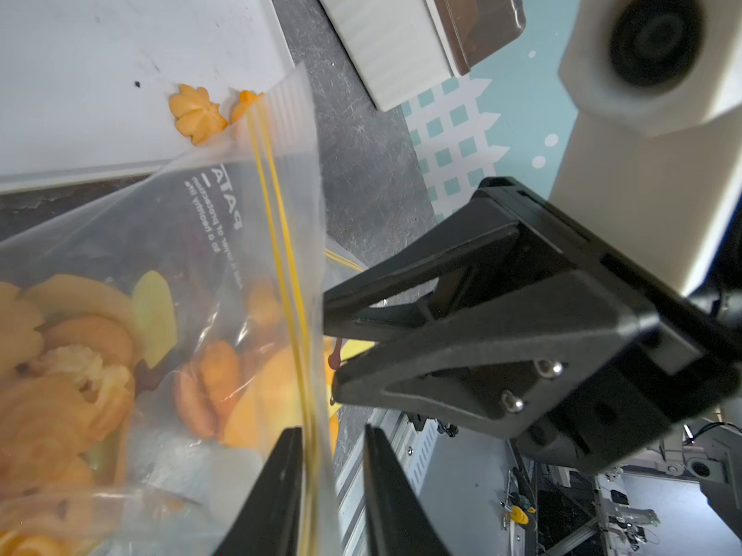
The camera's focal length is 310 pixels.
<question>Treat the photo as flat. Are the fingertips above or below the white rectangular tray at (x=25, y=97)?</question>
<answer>below</answer>
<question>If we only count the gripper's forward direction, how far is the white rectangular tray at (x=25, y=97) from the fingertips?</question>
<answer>approximately 109 mm</answer>
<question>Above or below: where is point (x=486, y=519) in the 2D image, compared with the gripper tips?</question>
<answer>below</answer>
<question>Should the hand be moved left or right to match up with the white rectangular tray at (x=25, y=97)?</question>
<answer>left</answer>
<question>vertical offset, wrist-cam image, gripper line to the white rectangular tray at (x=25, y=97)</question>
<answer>90 mm up</answer>
